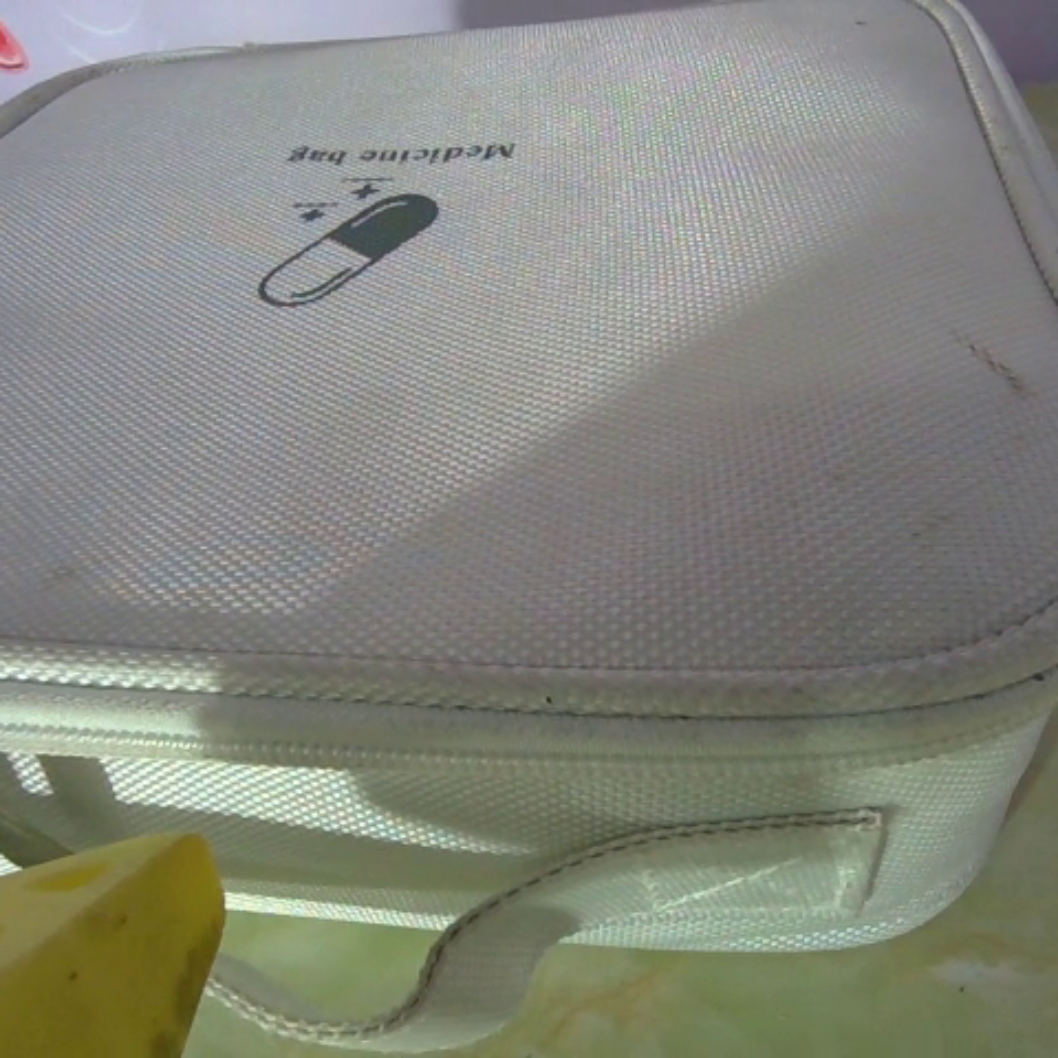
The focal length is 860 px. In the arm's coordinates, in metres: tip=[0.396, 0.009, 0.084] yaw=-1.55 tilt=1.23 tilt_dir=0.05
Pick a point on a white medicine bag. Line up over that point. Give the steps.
White medicine bag: at (578, 331)
Where the gripper would land: (689, 1051)
Offset right in the picture: about -0.006 m
Offset up in the picture: about 0.071 m
Picture right, in the arm's axes = (cos(yaw), sin(yaw)) = (cos(-1.55), sin(-1.55)) = (0.021, -1.000)
Picture up, in the arm's axes = (-sin(yaw), cos(yaw)) = (1.000, 0.021)
Move = offset right * picture right + offset up * picture up = -0.006 * (0.021, -1.000) + 0.071 * (1.000, 0.021) = (0.071, 0.007) m
Goal = tip + move = (0.396, 0.009) + (0.071, 0.007) = (0.467, 0.016) m
Distance to move = sqrt(0.071^2 + 0.007^2) = 0.071 m
Lined up to begin with (within 0.02 m)? 0.071 >= 0.02, so no
